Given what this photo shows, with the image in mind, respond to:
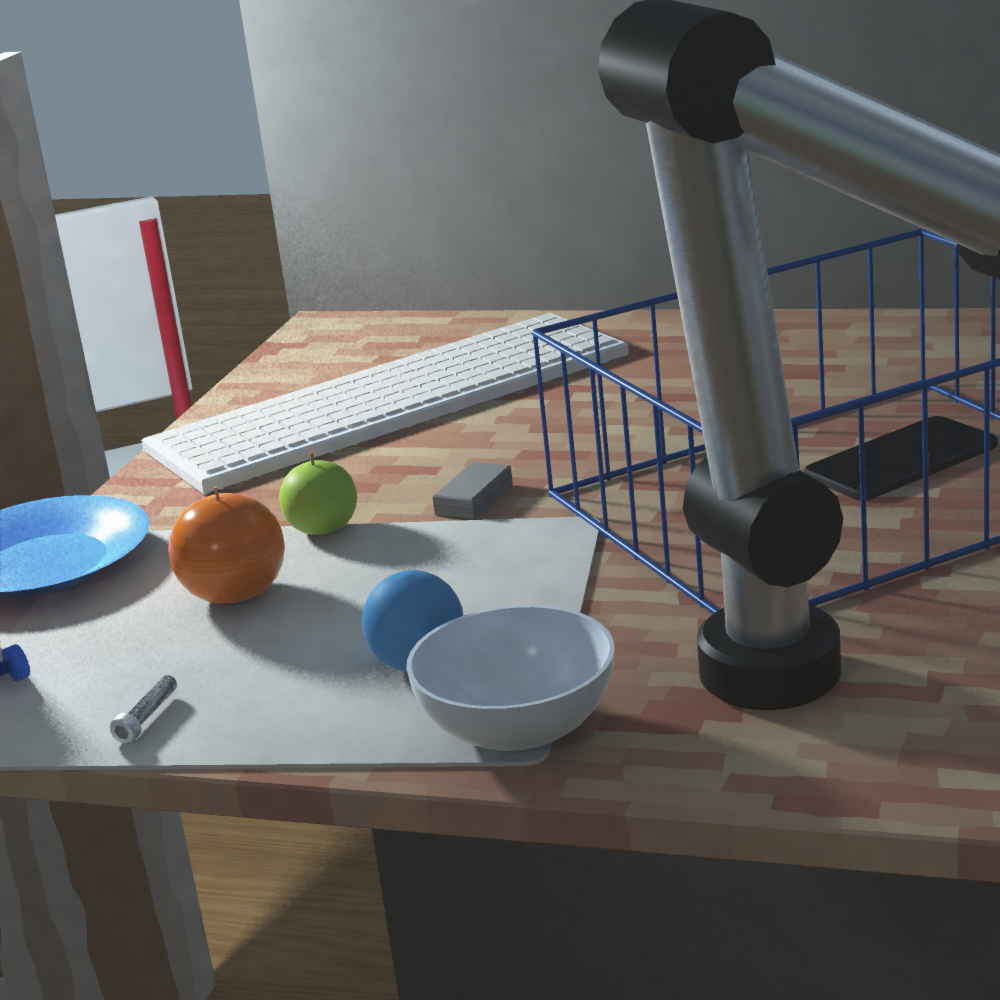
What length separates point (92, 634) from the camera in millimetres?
1325

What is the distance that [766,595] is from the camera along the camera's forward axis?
1.126 metres

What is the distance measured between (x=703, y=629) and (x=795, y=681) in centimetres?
7.2

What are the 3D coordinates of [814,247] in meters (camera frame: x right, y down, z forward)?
(0.300, -0.240, 1.774)

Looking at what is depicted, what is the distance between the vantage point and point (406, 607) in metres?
1.188

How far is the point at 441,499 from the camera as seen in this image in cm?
144.5

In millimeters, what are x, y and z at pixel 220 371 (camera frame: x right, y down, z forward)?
(-699, -321, 4656)

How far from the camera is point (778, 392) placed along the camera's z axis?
3.536ft

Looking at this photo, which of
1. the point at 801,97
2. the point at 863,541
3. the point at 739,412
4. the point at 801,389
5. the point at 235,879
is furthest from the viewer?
the point at 235,879

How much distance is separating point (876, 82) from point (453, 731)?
0.866 m

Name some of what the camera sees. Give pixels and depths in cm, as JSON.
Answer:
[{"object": "bolt", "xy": [142, 711], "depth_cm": 119.1}, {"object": "phone", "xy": [900, 457], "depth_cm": 144.3}]

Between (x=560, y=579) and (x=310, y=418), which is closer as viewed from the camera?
(x=560, y=579)

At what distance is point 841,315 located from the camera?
5.823 feet

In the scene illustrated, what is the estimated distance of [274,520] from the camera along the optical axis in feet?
4.380

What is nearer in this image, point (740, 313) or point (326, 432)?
point (740, 313)

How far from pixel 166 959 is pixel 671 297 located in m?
1.260

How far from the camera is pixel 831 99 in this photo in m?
0.984

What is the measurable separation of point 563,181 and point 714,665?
2.600ft
